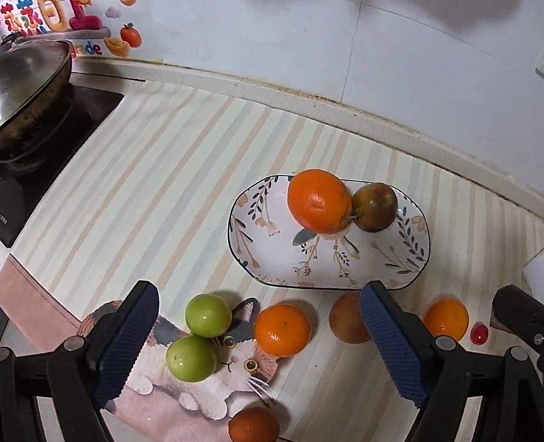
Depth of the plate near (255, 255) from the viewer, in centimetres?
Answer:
37.0 centimetres
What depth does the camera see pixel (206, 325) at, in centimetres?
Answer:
28.9 centimetres
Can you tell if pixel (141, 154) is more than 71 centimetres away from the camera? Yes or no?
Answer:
no
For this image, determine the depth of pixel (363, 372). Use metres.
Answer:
0.313 metres
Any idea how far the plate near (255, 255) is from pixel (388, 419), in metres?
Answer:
0.283 metres
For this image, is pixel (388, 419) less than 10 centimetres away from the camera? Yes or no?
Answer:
no
